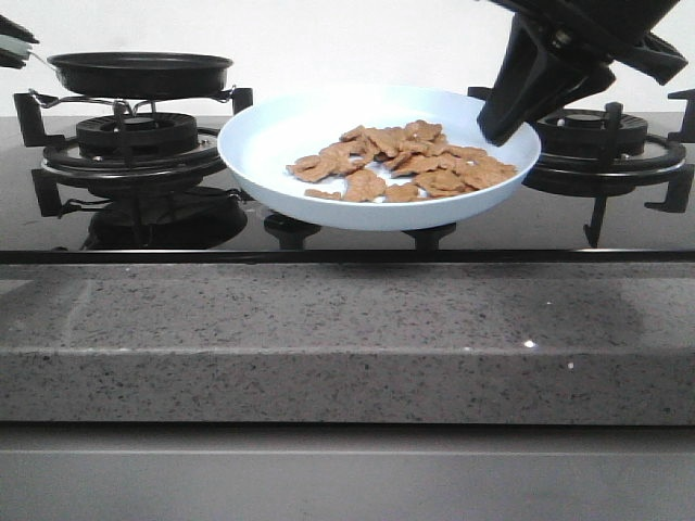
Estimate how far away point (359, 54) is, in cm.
75.4
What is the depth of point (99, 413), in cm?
24.7
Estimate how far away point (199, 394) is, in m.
0.242
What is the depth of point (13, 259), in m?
0.315
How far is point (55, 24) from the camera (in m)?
0.753
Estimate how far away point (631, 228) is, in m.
0.476
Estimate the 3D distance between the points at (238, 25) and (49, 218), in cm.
43.2
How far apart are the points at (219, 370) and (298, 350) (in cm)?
3.7
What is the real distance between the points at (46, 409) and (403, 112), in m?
0.289
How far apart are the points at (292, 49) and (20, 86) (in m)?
0.404
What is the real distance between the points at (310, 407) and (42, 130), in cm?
42.1
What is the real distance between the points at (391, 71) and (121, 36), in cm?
38.5
